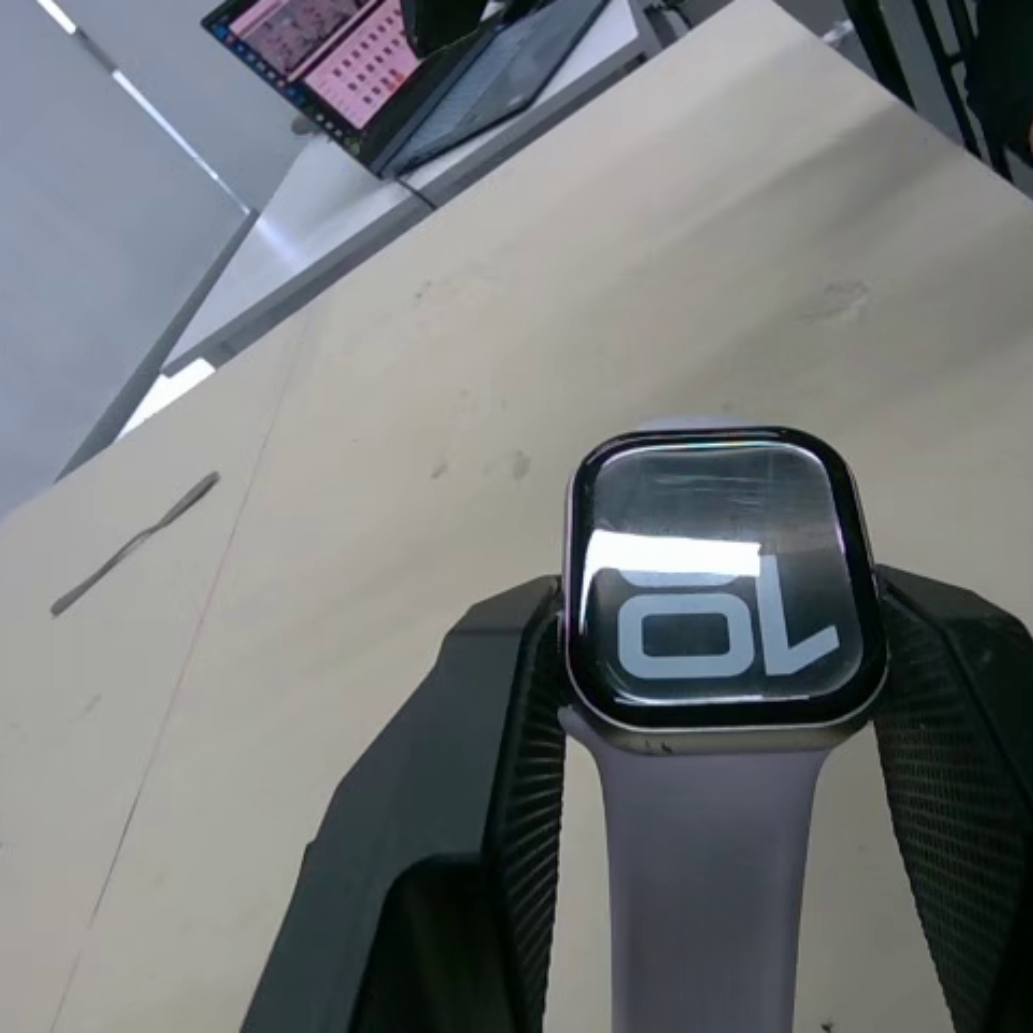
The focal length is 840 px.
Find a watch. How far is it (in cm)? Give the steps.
Pixel: (722, 618)
Edge pixels: (569, 730), (855, 730)
Size in pixels = 855 - 569 = 286 px
Actual size ≈ 2.9 cm
Depth = focal length · actual size / size in pixels = 840 · 2.9 / 286 = 8.5 cm
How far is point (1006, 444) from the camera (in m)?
0.22
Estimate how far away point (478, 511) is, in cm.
34.2
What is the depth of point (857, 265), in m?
0.31
